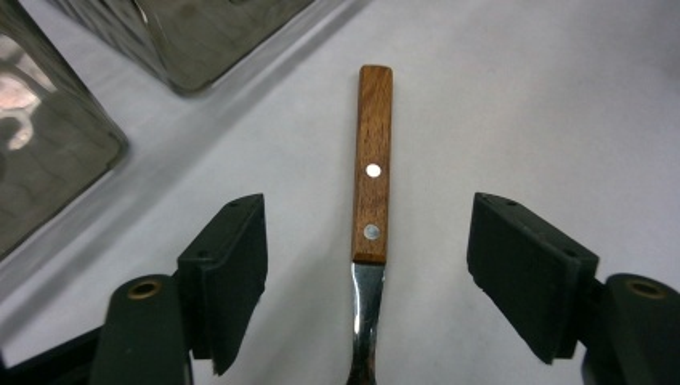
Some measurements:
Query: Any idea how far pixel (214,225) is from pixel (101,271)?
Options: 80 millimetres | 123 millimetres
Result: 80 millimetres
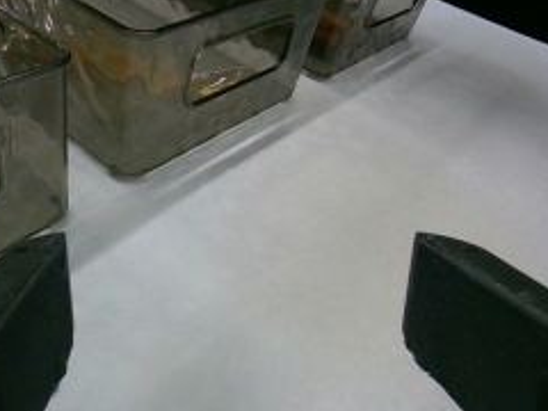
Query: Any idea how far pixel (503,138) is from pixel (129,389)?
Options: 662 millimetres | 145 millimetres | 309 millimetres
Result: 309 millimetres
